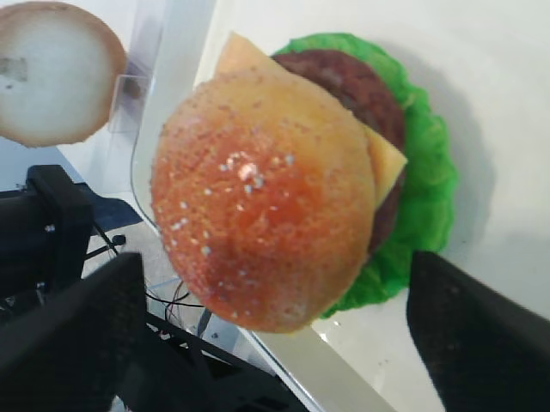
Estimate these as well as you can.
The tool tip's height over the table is 3 in.
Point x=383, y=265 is 1 in above the table.
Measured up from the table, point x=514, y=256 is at 0 in.
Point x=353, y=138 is 2 in above the table.
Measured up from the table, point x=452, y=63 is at 0 in.
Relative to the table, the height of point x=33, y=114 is 3 in.
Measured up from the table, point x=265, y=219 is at 3 in.
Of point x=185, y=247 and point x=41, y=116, point x=41, y=116 is lower.
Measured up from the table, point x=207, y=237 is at 3 in.
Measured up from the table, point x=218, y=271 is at 3 in.
